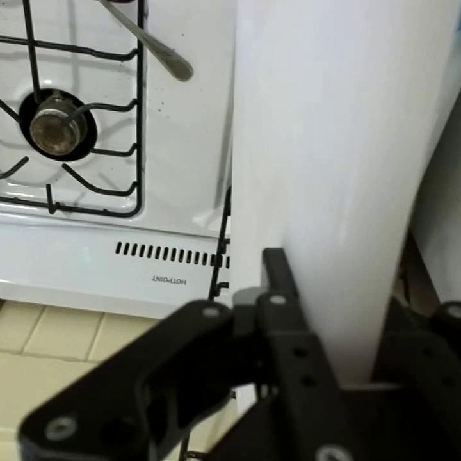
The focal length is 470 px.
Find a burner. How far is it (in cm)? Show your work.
Position in the image: (58, 129)
Endpoints: (34, 148), (81, 101)
Size in pixels = √((81 − 34)² + (148 − 101)²) = 66 px
Real size ≈ 8.6 cm
Distance from the camera = focal length × real size ÷ size in pixels = 470 × 8.6 ÷ 66 = 61.2 cm
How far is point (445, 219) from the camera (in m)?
0.602
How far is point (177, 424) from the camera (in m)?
0.107
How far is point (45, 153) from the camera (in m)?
0.634
